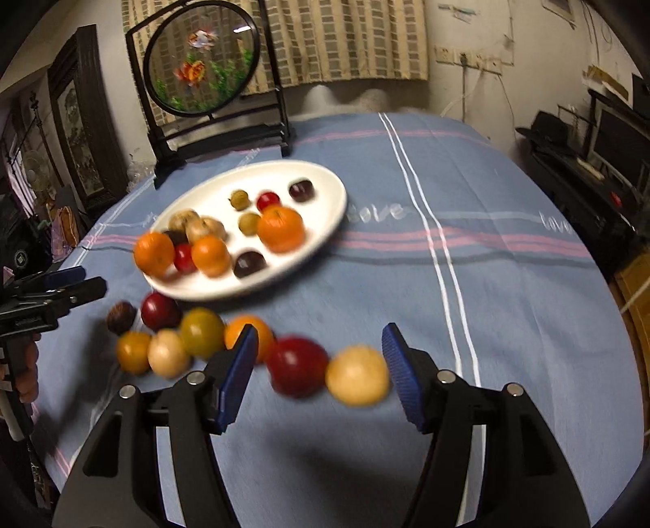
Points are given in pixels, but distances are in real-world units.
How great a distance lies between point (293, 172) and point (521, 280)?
0.315m

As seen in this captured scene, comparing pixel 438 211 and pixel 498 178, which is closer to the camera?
pixel 438 211

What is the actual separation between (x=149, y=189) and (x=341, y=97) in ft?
2.913

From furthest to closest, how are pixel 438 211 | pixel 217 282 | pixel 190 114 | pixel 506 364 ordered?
pixel 190 114, pixel 438 211, pixel 217 282, pixel 506 364

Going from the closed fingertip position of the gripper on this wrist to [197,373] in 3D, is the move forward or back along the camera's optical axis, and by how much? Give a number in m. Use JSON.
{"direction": "back", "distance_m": 0.055}

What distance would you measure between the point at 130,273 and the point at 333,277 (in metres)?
0.284

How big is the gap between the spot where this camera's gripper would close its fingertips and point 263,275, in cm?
8.2

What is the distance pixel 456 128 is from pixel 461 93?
26.04 inches

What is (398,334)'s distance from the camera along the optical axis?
105 mm

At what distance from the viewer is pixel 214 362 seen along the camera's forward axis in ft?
0.278

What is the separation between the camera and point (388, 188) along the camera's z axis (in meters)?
0.306

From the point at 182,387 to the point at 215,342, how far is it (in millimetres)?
109

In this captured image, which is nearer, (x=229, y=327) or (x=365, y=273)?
(x=229, y=327)

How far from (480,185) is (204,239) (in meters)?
0.351

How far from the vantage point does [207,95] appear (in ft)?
1.394

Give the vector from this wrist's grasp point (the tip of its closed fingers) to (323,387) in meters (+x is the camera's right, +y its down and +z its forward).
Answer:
(0.000, 0.046, 0.025)

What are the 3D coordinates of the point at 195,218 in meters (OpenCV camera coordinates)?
(-0.147, -0.054, 0.261)

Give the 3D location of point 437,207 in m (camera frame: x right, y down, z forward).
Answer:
(0.134, -0.067, 0.262)

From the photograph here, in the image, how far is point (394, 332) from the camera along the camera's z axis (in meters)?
0.107

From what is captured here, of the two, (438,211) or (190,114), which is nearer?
(438,211)

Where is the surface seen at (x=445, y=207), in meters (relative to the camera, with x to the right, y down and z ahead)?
(0.144, -0.067, 0.260)

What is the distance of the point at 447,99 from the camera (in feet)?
2.761

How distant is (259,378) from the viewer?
16.5cm

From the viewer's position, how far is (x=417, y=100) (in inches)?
34.78

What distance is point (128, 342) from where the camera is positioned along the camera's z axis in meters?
0.161

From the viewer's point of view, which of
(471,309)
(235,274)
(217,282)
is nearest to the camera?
(471,309)

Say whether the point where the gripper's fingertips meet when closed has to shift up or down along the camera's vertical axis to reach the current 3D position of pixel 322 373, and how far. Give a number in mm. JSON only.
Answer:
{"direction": "down", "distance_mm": 29}
